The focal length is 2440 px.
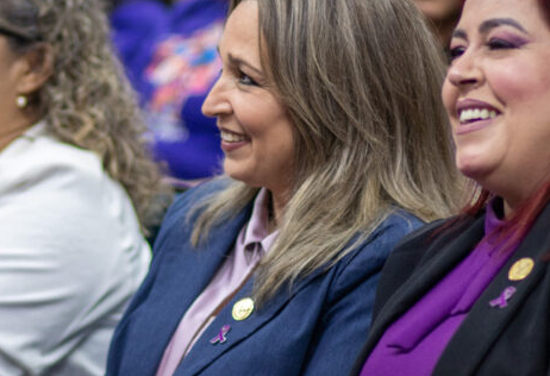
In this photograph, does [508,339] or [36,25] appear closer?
[508,339]

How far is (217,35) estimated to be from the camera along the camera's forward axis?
8052 millimetres

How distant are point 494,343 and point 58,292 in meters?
2.12

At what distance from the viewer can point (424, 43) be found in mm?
4265

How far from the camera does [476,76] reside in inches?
133

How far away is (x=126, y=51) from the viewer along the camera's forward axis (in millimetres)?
9309

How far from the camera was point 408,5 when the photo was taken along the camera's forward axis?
427 centimetres

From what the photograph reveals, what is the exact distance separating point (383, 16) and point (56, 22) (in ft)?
5.62

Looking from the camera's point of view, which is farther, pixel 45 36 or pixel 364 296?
pixel 45 36

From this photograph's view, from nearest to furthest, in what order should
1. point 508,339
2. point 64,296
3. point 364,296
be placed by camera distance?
point 508,339 → point 364,296 → point 64,296

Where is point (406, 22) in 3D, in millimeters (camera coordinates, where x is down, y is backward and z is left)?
(-288, -4230, -228)

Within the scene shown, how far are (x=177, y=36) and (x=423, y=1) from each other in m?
1.54

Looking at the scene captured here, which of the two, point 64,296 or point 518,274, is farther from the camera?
point 64,296

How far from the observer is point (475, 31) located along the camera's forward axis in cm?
345

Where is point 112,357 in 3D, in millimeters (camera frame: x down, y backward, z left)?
(325, -4661, 311)

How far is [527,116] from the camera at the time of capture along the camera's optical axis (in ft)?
10.8

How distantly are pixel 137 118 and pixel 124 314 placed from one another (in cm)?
114

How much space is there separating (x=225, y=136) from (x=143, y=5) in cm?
511

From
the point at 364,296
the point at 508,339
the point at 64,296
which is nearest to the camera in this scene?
the point at 508,339

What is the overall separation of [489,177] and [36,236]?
1861 mm

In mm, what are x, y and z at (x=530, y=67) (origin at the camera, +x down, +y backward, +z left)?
(-162, -3275, -343)

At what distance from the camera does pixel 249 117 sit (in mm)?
4218

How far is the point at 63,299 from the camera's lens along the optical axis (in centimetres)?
508
